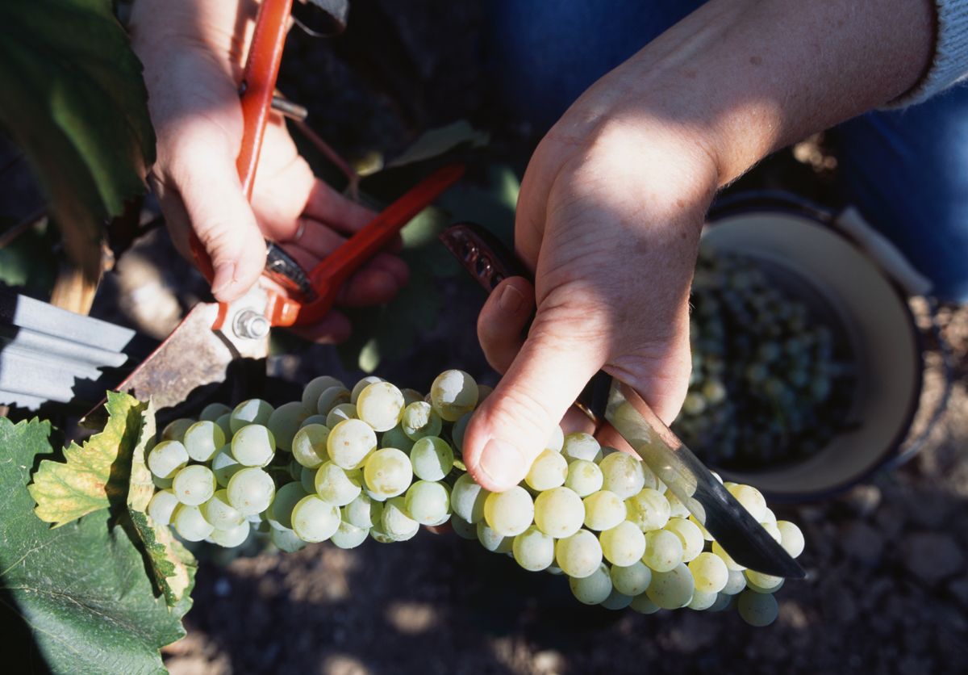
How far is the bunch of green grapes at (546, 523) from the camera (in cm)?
30.0
